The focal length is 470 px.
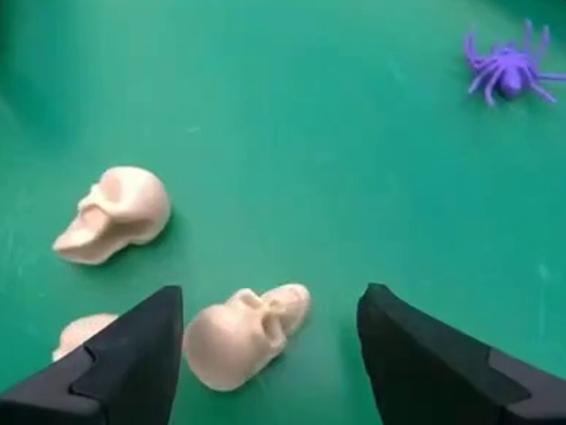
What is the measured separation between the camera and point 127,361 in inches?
2.63

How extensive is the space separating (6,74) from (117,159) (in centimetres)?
6.2

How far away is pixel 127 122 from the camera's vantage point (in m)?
0.160

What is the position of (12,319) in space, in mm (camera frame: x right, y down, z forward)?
(-79, 31, 130)

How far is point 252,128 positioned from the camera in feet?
0.522

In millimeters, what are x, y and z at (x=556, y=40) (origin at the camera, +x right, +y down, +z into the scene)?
(92, -58, 173)

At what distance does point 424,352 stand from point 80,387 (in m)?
0.053

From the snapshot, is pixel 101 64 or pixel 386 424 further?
pixel 101 64

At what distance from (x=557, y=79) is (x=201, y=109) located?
11.6 centimetres

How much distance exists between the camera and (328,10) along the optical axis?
0.182 metres

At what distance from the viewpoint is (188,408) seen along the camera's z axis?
4.74 inches

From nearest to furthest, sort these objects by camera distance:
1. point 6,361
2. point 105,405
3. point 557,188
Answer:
point 105,405
point 6,361
point 557,188

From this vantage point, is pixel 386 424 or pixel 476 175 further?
pixel 476 175

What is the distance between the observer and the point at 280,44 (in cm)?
17.5

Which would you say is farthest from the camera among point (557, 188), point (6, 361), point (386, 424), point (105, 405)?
point (557, 188)

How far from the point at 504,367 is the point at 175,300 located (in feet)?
0.200

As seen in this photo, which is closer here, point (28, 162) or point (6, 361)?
point (6, 361)

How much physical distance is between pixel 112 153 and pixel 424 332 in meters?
0.114

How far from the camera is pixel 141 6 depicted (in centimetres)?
18.2

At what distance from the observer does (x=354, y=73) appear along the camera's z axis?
0.170 meters

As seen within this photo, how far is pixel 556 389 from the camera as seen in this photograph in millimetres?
66

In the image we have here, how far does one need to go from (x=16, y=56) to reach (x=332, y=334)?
0.153 m

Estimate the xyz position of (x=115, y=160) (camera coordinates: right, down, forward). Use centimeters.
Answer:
(-5.5, -1.7, 15.3)
